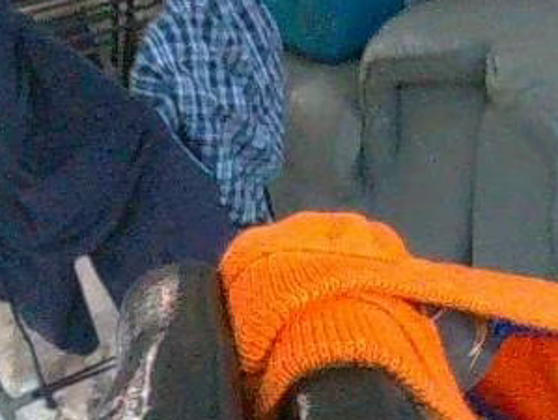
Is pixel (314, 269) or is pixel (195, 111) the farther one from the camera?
pixel (195, 111)
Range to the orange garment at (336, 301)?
about 0.076 m
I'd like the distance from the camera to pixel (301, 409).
about 0.065 m
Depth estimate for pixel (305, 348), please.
about 0.070 m
